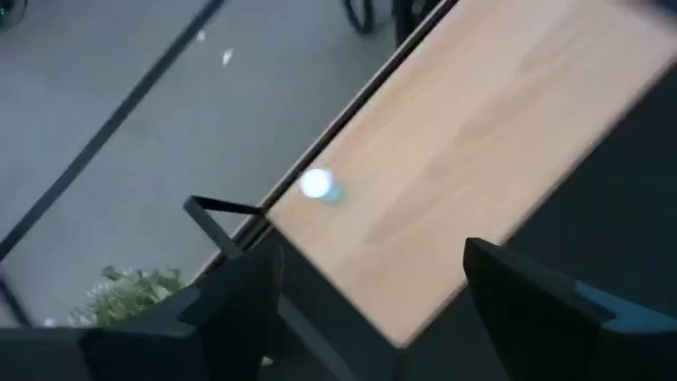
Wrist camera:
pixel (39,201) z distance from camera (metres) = 1.55
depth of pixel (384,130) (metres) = 0.37
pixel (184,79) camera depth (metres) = 1.51
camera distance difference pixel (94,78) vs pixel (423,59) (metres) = 1.23
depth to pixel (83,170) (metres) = 1.54
